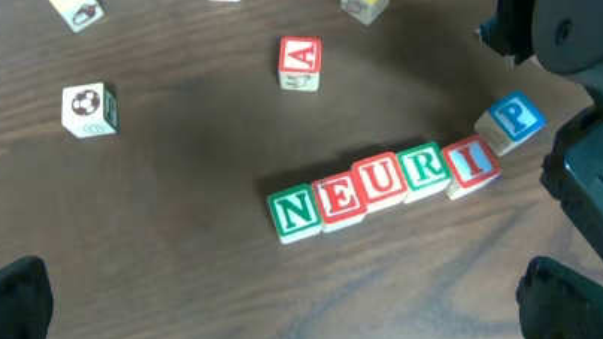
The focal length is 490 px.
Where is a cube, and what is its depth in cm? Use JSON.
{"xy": [88, 105], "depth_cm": 34.9}
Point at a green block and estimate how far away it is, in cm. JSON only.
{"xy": [294, 211], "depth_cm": 31.5}
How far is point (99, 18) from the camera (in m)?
0.42
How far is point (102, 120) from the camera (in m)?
0.35
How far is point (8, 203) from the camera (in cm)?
35.5
